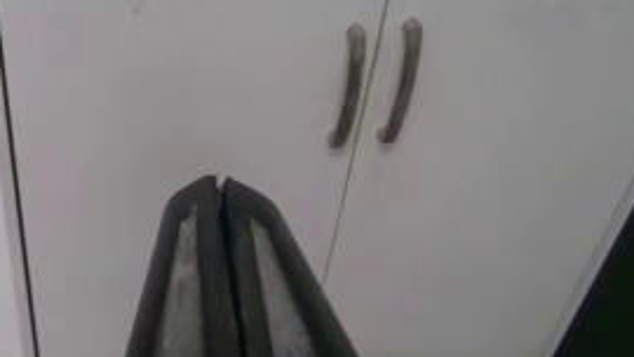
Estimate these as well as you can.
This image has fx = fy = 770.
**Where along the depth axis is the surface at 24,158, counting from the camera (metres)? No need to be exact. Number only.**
0.51

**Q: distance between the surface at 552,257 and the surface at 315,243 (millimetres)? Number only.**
238

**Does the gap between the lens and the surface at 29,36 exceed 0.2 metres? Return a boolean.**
true

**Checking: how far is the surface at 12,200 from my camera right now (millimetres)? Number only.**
516

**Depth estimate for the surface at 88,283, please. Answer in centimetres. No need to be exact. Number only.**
60

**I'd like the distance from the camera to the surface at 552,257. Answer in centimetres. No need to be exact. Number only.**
76

